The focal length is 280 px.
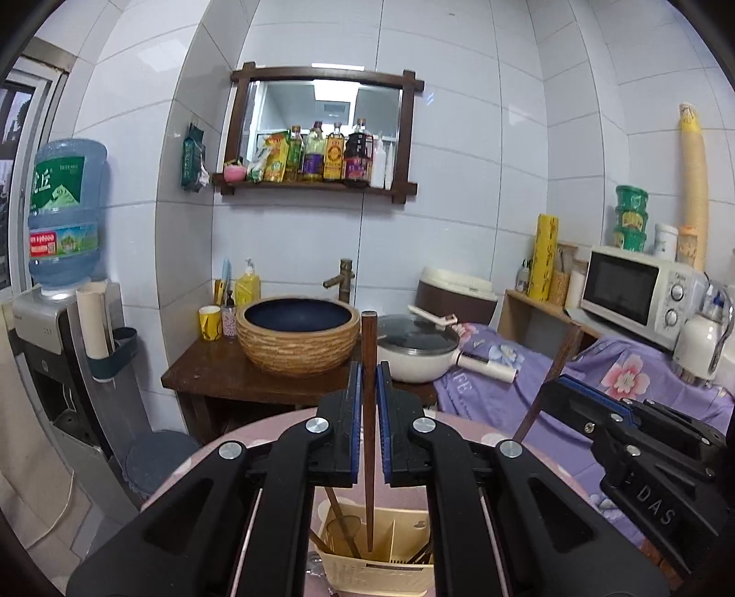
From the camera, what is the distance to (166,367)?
27.12 inches

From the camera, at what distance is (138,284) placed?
0.617 metres

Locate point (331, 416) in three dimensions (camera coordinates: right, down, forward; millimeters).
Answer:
(-12, 39, 86)

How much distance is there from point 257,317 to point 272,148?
60.0 cm

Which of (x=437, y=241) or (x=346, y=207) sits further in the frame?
(x=437, y=241)

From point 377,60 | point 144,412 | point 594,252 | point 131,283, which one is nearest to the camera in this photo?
point 131,283

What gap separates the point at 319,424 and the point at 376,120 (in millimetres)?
1167

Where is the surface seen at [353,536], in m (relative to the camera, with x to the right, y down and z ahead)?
(-0.015, 0.276, 0.237)

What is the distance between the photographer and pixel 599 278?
0.759m

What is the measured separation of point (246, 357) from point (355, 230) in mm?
611

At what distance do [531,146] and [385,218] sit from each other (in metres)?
0.839

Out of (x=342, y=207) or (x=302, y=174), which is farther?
(x=342, y=207)

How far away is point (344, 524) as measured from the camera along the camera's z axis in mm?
234

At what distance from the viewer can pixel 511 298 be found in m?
1.206

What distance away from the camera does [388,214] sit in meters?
1.070

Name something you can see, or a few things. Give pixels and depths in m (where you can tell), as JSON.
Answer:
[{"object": "purple flowered cloth", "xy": [619, 376]}, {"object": "dark wooden stand", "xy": [229, 372], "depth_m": 0.732}, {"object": "white pot", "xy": [413, 353], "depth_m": 0.718}, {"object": "cream utensil holder", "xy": [381, 570]}, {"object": "water dispenser", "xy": [60, 256]}, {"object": "woven basin", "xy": [299, 335], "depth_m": 0.696}]

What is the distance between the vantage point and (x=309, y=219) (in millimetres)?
1035

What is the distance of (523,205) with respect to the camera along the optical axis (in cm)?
113.0
